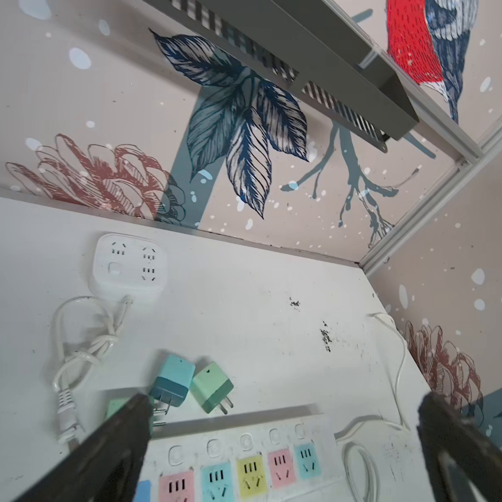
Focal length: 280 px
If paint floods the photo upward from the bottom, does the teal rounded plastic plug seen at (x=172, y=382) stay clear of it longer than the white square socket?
no
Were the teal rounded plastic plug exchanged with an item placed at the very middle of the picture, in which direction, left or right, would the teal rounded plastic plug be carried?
right
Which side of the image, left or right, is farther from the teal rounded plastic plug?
right
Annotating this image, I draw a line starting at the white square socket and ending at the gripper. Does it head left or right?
right
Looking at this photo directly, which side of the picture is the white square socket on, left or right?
left
